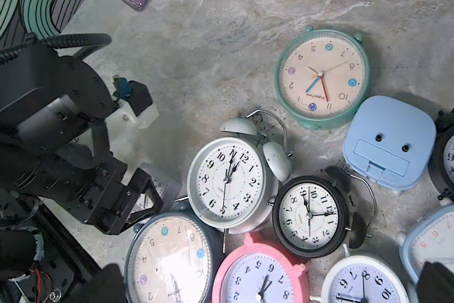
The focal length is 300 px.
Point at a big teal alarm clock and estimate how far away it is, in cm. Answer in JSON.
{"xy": [325, 66], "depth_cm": 39.5}
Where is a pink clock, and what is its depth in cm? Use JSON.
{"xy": [259, 293], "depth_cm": 33.1}
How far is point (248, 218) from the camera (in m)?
0.357
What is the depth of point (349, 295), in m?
0.310
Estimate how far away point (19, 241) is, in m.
0.423
